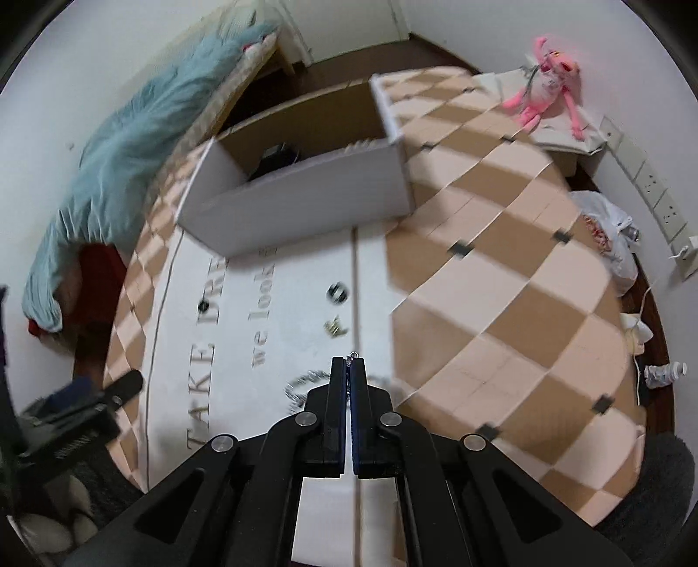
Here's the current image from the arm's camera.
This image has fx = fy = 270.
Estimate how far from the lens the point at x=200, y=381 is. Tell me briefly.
Its depth is about 19.8 cm.
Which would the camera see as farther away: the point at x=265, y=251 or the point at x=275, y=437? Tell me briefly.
The point at x=265, y=251 sits farther back.
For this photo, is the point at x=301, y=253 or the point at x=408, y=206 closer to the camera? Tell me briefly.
Going with the point at x=408, y=206.
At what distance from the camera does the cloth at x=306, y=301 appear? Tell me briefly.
Estimated at 19.5 cm.
